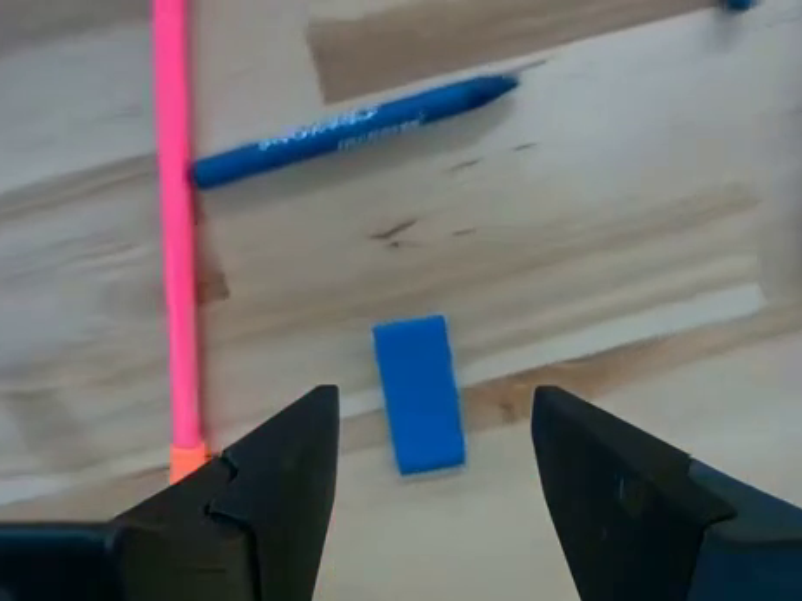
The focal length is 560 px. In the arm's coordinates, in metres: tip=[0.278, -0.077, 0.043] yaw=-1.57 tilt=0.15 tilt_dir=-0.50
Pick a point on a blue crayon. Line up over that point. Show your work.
Blue crayon: at (354, 127)
Going straight down, the gripper lands at: (418, 343)
Offset right in the picture ≈ -0.017 m
Offset up in the picture ≈ 0.059 m
Picture right, in the arm's axes = (cos(yaw), sin(yaw)) = (cos(-1.57), sin(-1.57)) = (0.001, -1.000)
Picture up, in the arm's axes = (-sin(yaw), cos(yaw)) = (1.000, 0.001)
Move = offset right × picture right + offset up × picture up = -0.017 × (0.001, -1.000) + 0.059 × (1.000, 0.001) = (0.059, 0.017) m
New position = tip + move = (0.278, -0.077) + (0.059, 0.017) = (0.337, -0.060) m
Distance to move = √(0.059² + 0.017²) = 0.061 m
Lined up before moving (within 0.02 m)? 0.061 ≥ 0.02, so no
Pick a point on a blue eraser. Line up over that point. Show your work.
Blue eraser: at (418, 394)
Going straight down, the gripper lands at: (418, 343)
Offset right in the picture ≈ 0.000 m
Offset up in the picture ≈ -0.015 m
Picture right, in the arm's axes = (cos(yaw), sin(yaw)) = (cos(-1.57), sin(-1.57)) = (0.001, -1.000)
Picture up, in the arm's axes = (-sin(yaw), cos(yaw)) = (1.000, 0.001)
Move = offset right × picture right + offset up × picture up = 0.000 × (0.001, -1.000) + (-0.015) × (1.000, 0.001) = (-0.015, 0.000) m
New position = tip + move = (0.278, -0.077) + (-0.015, 0.000) = (0.263, -0.077) m
Distance to move = √((-0.015)² + 0.000²) = 0.015 m
Lined up before moving (within 0.02 m)? 0.015 < 0.02, so yes
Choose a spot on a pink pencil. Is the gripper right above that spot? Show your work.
Pink pencil: at (175, 243)
Going straight down, the gripper lands at: (418, 343)
Offset right in the picture ≈ -0.066 m
Offset up in the picture ≈ 0.030 m
Picture right, in the arm's axes = (cos(yaw), sin(yaw)) = (cos(-1.57), sin(-1.57)) = (0.001, -1.000)
Picture up, in the arm's axes = (-sin(yaw), cos(yaw)) = (1.000, 0.001)
Move = offset right × picture right + offset up × picture up = -0.066 × (0.001, -1.000) + 0.030 × (1.000, 0.001) = (0.030, 0.066) m
New position = tip + move = (0.278, -0.077) + (0.030, 0.066) = (0.308, -0.011) m
Distance to move = √(0.030² + 0.066²) = 0.072 m
Lined up (within 0.02 m)? 0.072 ≥ 0.02, so no
